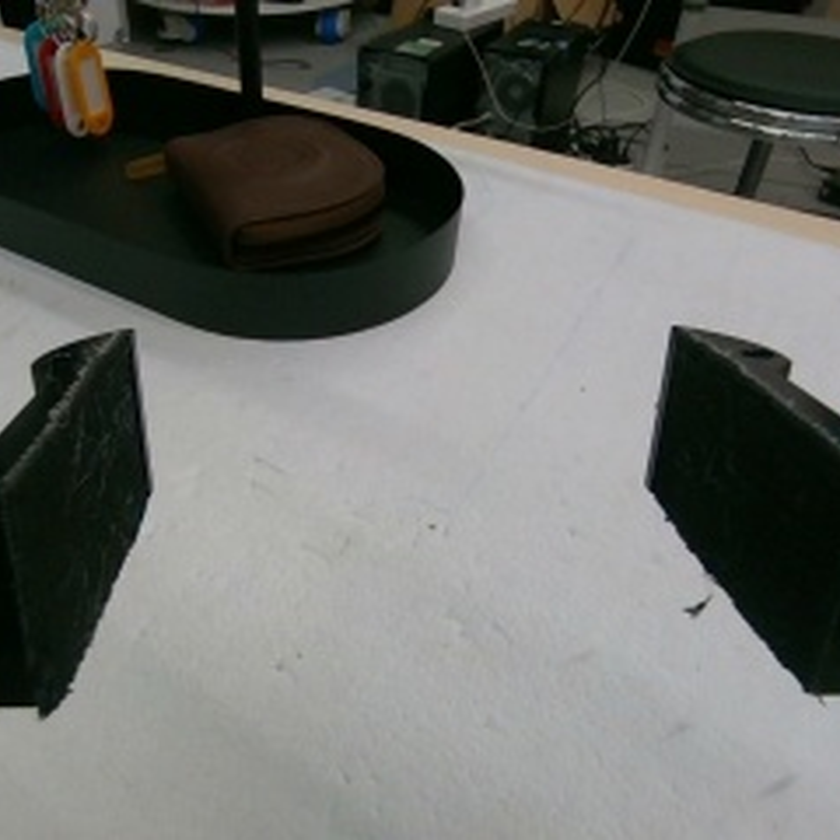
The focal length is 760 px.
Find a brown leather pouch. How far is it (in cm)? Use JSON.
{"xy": [281, 180], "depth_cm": 33.5}
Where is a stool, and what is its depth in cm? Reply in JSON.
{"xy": [778, 85], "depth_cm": 89.2}
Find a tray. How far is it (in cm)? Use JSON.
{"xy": [47, 222], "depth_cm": 31.6}
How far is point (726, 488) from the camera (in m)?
0.096
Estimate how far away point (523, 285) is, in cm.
32.9
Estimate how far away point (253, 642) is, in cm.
19.8
